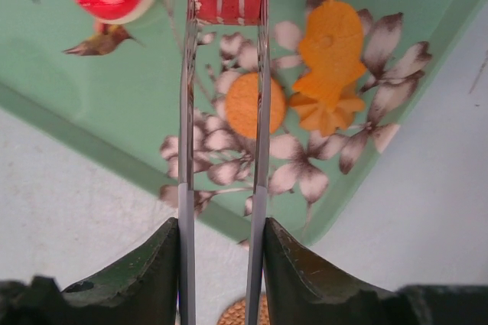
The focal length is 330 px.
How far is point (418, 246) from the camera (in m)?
0.232
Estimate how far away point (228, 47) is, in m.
0.222
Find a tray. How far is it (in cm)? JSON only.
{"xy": [90, 87], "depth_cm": 25.9}
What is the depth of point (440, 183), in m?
0.217
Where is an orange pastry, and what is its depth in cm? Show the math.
Location: (331, 42)
Edge pixels: (300, 43), (362, 64)
Span in pixels = √((362 - 300)² + (64 - 43)²) = 65 px
Actual span ≈ 3.8 cm
Depth = focal length · actual span / span in pixels = 330 · 3.8 / 65 = 19.3 cm
